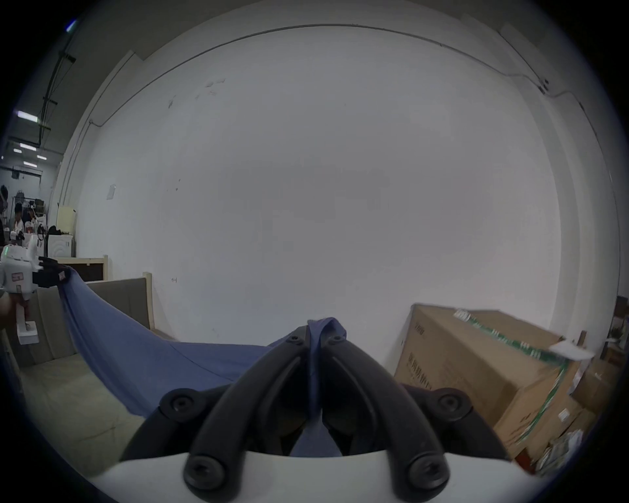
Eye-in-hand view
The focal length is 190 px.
Find the depth of the spot at pixel (x=213, y=133).
0.894 m.
Let me know the depth of the spot at pixel (x=419, y=371).
0.525 m.
The spot at pixel (x=405, y=340) — depth?
0.702 m.
